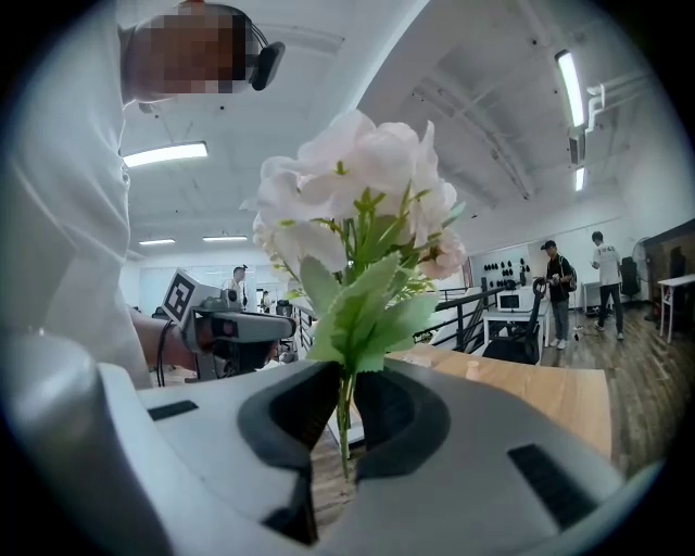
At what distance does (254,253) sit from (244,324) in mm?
5670

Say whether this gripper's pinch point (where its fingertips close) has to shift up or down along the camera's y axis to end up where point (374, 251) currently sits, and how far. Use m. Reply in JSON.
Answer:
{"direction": "up", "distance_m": 0.069}

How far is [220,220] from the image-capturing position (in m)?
4.221

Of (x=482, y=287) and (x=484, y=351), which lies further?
(x=482, y=287)

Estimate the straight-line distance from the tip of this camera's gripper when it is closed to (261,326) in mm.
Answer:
130

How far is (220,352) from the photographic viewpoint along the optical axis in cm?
18.4

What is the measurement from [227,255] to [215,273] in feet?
2.229

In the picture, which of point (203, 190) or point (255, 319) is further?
point (203, 190)

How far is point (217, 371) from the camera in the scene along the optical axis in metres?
0.173

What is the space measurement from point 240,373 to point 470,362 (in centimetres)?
75.7

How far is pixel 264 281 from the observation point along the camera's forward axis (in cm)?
518.1

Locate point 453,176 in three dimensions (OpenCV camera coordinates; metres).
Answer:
(2.470, -2.333, 3.089)

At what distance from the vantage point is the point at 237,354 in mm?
190

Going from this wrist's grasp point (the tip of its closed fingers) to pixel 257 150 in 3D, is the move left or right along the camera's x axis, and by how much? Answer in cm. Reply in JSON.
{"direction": "left", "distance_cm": 153.7}

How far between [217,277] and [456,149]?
6943 mm

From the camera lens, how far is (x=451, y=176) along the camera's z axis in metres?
3.100

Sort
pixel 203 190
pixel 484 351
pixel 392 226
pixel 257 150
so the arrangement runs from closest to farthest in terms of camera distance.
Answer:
1. pixel 392 226
2. pixel 484 351
3. pixel 257 150
4. pixel 203 190

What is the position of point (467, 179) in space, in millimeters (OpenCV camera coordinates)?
(2917, -2352, 3120)

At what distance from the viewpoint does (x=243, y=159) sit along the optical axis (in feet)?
7.576

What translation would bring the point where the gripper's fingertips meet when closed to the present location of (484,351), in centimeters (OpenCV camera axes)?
(150.9, 76.9, 128.3)

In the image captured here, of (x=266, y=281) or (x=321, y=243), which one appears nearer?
(x=321, y=243)

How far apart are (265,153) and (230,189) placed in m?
1.444

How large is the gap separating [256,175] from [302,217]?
12.692 ft

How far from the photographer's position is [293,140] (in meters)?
2.158

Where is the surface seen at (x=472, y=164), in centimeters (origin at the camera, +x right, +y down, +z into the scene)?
(266.7, -238.1, 257.4)

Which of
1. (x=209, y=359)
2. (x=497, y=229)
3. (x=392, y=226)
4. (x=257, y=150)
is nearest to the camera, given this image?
(x=392, y=226)

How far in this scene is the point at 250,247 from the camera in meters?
4.909
